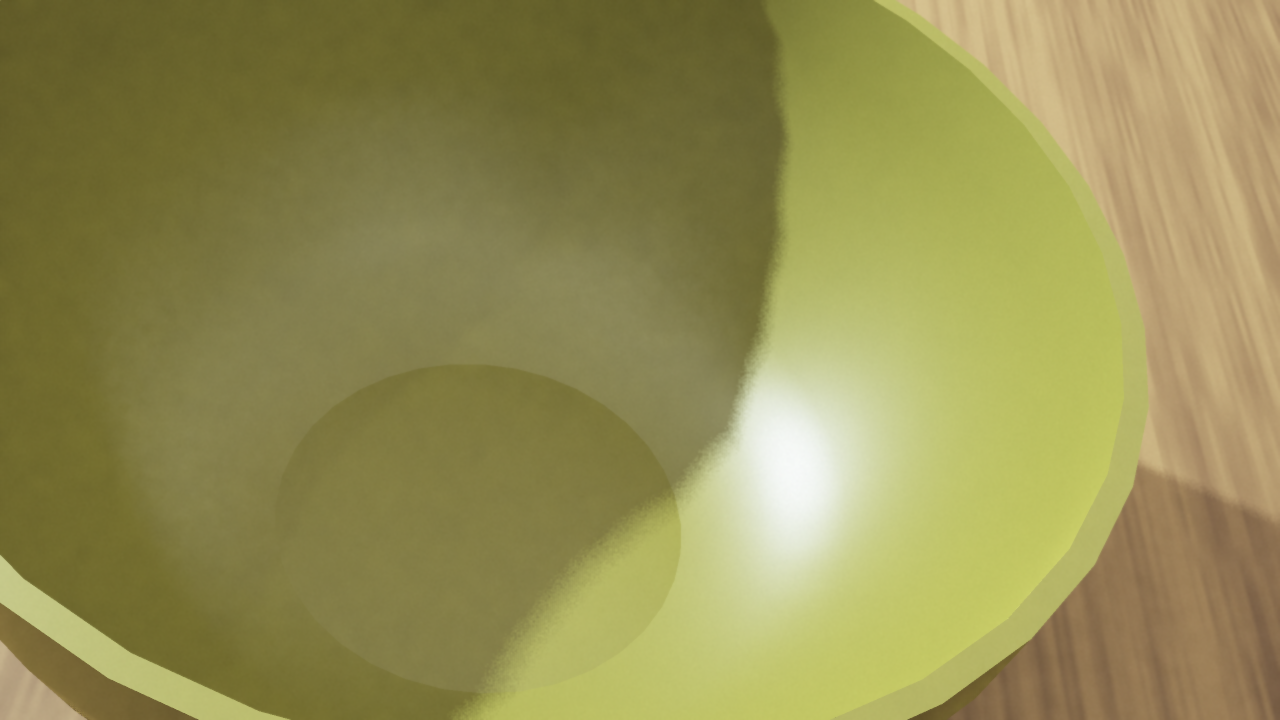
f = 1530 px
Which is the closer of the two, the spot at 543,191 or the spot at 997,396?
Between the spot at 543,191 and the spot at 997,396, the one closer to the camera is the spot at 997,396.

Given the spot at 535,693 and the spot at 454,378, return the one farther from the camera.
In terms of distance to the camera, between the spot at 535,693 and the spot at 454,378 the larger belongs to the spot at 454,378.

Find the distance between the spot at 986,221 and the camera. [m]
In this image, the depth of the spot at 986,221 is roughly 0.222 m.

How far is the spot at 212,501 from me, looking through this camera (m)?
The spot at 212,501 is at a depth of 0.220 m.

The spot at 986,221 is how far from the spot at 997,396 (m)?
As the crow flies, the spot at 997,396 to the spot at 986,221 is 0.026 m.

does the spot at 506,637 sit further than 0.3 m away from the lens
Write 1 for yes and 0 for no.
0

